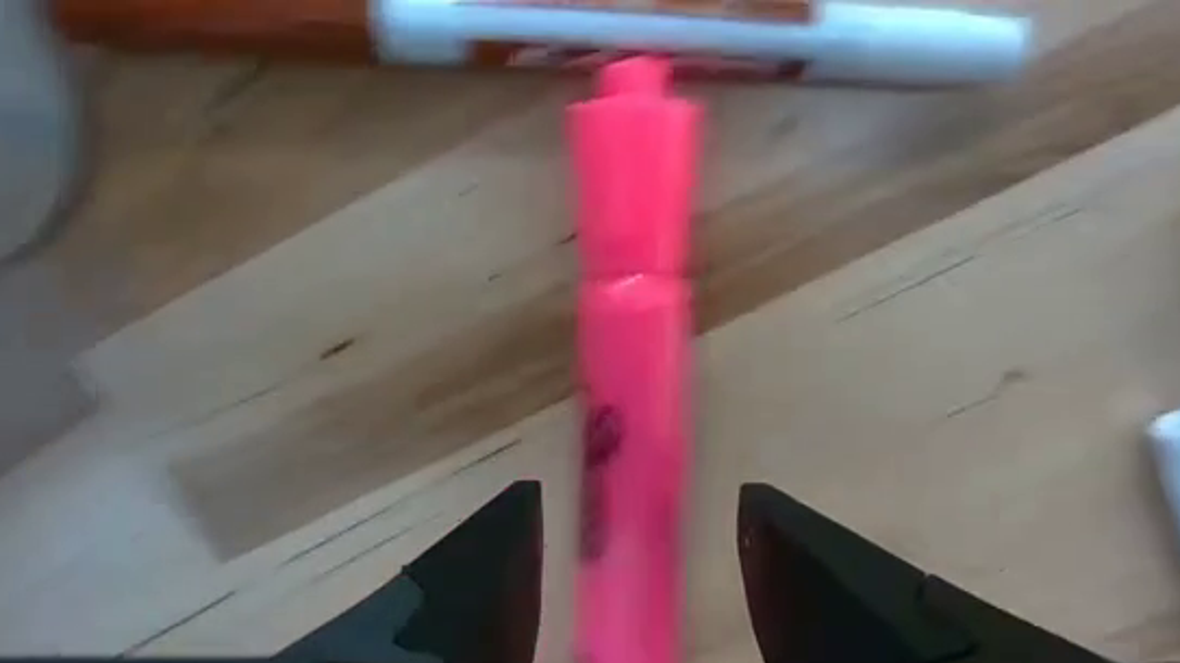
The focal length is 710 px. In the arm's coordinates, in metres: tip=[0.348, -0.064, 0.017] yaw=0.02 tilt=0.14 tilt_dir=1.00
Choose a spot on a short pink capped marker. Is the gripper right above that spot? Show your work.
Short pink capped marker: at (626, 414)
Going straight down, the gripper lands at: (652, 520)
Gap right in the picture ≈ -0.005 m
Gap up in the picture ≈ 0.018 m
Picture right, in the arm's axes = (cos(yaw), sin(yaw)) = (cos(0.02), sin(0.02)) = (1.000, 0.020)
Picture up, in the arm's axes = (-sin(yaw), cos(yaw)) = (-0.020, 1.000)
Move = gap right × picture right + gap up × picture up = -0.005 × (1.000, 0.020) + 0.018 × (-0.020, 1.000) = (-0.005, 0.018) m
New position = tip + move = (0.348, -0.064) + (-0.005, 0.018) = (0.343, -0.046) m
Length of the move = √((-0.005)² + 0.018²) = 0.019 m
Lined up (within 0.02 m)? 0.019 < 0.02, so yes
